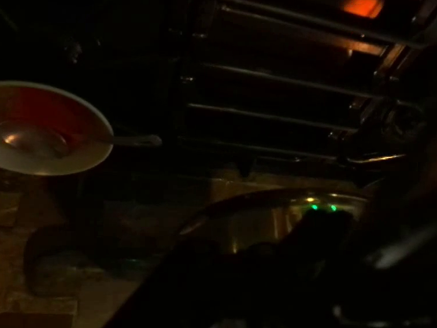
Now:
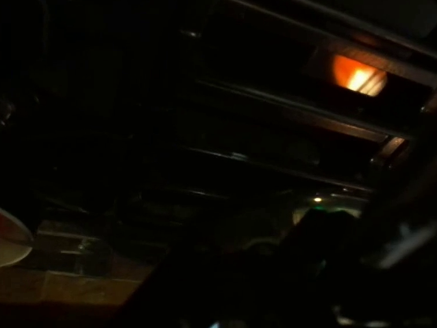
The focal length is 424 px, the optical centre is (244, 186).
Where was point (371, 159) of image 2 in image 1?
[375, 72]
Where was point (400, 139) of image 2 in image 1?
[400, 46]
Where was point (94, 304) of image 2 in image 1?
[148, 226]
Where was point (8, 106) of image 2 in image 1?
[77, 45]
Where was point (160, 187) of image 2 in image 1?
[201, 107]
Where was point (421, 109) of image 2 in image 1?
[412, 19]
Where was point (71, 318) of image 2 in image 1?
[131, 236]
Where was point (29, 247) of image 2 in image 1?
[111, 146]
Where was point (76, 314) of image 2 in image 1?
[134, 233]
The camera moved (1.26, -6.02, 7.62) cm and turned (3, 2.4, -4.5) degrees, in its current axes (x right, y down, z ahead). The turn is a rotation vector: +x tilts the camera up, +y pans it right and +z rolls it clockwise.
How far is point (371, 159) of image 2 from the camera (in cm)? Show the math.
Match in image 1: (375, 72)
Lens distortion: small
Without the rotation = (375, 72) rotated by (-3, -2.4, 4.5) degrees = (362, 106)
Shift in y = 106 - 159 = -53 px
Pixels from centre = 106 - 186 = -80 px
Depth = (focal length * move down - pixels from centre * move ahead) / shift = (424 * (-6.02) - (-80) * 7.62) / (-53) = (-2552.48 - (-609.6)) / (-53) = -1942.88 / (-53) = 36.7 cm
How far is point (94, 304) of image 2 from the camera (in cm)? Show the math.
Match in image 1: (148, 226)
Lens distortion: small
Without the rotation = (148, 226) rotated by (-3, -2.4, 4.5) degrees = (125, 241)
Shift in y = 241 - 304 = -63 px
Pixels from centre = 241 - 186 = 55 px
Depth = (focal length * move down - pixels from centre * move ahead) / shift = (424 * (-6.02) - 55 * 7.62) / (-63) = (-2552.48 - 419.1) / (-63) = -2971.58 / (-63) = 47.2 cm
